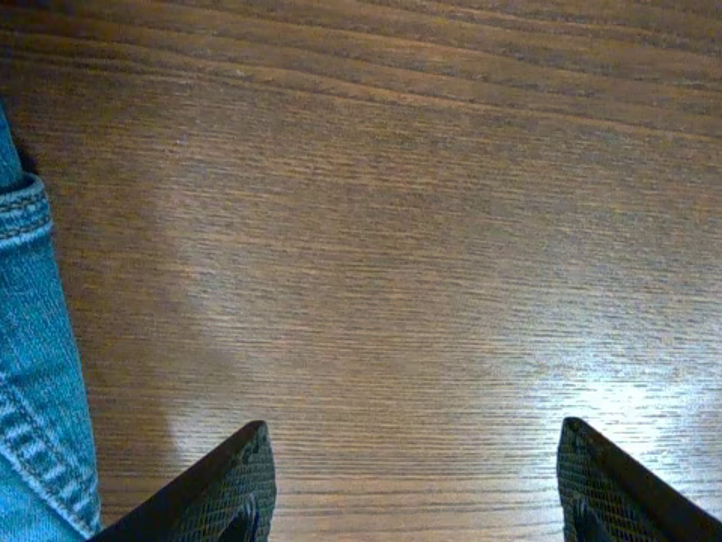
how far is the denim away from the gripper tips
Approximately 12.7 cm.
